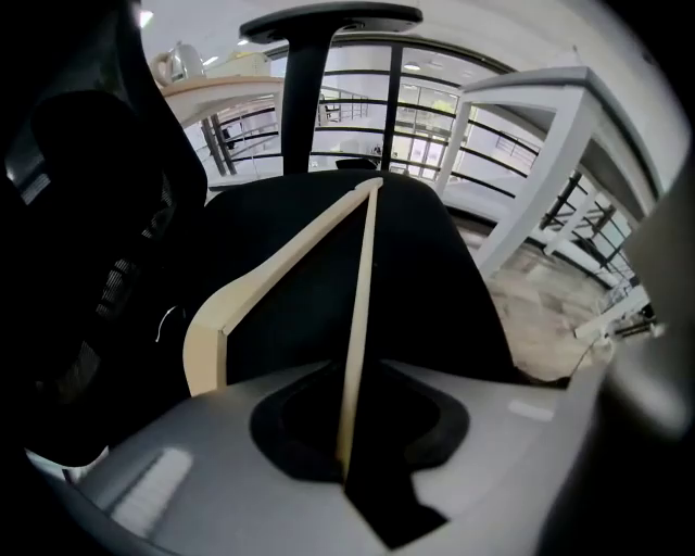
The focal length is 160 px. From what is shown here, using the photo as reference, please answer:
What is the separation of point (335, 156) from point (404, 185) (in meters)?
1.07

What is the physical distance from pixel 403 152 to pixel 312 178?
1022mm

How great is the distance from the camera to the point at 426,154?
868 millimetres

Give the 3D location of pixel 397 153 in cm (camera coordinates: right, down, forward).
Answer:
(28.7, -82.6, 91.6)

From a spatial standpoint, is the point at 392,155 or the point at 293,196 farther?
the point at 392,155

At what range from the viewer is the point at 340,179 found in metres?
0.23

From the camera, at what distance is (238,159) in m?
1.11

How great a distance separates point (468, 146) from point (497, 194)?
43.7 cm

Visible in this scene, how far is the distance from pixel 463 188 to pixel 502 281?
2.386ft

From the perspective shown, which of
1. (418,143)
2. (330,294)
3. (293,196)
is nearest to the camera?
(330,294)

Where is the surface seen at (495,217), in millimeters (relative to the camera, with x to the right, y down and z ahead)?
(1023, -435, 930)

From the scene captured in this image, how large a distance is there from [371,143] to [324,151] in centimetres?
34.4

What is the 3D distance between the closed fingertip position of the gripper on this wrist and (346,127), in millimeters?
1250

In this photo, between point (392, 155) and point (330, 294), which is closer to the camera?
point (330, 294)

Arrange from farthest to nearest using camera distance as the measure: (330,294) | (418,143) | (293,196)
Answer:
(418,143) > (293,196) > (330,294)

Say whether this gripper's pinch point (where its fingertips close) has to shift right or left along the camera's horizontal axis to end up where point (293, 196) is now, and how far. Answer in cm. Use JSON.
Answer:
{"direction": "left", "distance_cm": 9.7}

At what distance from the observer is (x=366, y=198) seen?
0.554 feet

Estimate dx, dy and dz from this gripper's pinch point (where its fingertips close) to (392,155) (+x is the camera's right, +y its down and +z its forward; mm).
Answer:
(245, -871, 823)

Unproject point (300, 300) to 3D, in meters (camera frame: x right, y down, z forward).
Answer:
(-0.048, 0.020, 0.140)

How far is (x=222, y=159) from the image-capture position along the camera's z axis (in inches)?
43.54

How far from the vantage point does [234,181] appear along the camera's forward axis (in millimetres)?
1151

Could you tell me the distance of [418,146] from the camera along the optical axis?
0.84 m

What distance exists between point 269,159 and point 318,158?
0.45 m

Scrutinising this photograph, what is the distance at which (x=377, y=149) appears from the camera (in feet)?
3.05

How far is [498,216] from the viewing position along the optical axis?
932 millimetres
